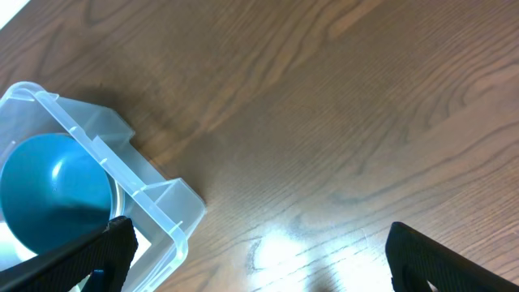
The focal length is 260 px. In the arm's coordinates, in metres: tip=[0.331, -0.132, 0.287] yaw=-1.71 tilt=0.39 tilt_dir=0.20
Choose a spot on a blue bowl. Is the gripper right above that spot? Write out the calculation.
Blue bowl: pixel (54, 182)
Spot straight below the gripper: (285, 157)
Gap right in the image ≈ -0.355 m
Gap up in the image ≈ -0.043 m
Image right, in the arm's axes = (cos(yaw), sin(yaw)) = (cos(-1.71), sin(-1.71)) = (-0.139, -0.990)
Image up, in the arm's axes = (-sin(yaw), cos(yaw)) = (0.990, -0.139)
Move = gap right * image right + gap up * image up = -0.355 * (-0.139, -0.990) + (-0.043) * (0.990, -0.139) = (0.007, 0.357) m
New position = tip + move = (0.331, -0.132) + (0.007, 0.357) = (0.338, 0.225) m
Distance to move = sqrt(0.007^2 + 0.357^2) = 0.357 m
Lined up (within 0.02 m)? 0.357 >= 0.02, so no
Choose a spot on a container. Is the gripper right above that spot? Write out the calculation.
Container: pixel (163, 206)
Spot straight below the gripper: (285, 157)
Gap right in the image ≈ -0.143 m
Gap up in the image ≈ -0.052 m
Image right, in the arm's axes = (cos(yaw), sin(yaw)) = (cos(-1.71), sin(-1.71)) = (-0.139, -0.990)
Image up, in the arm's axes = (-sin(yaw), cos(yaw)) = (0.990, -0.139)
Move = gap right * image right + gap up * image up = -0.143 * (-0.139, -0.990) + (-0.052) * (0.990, -0.139) = (-0.032, 0.149) m
New position = tip + move = (0.331, -0.132) + (-0.032, 0.149) = (0.299, 0.017) m
Distance to move = sqrt((-0.032)^2 + 0.149^2) = 0.152 m
Lined up (within 0.02 m)? 0.152 >= 0.02, so no
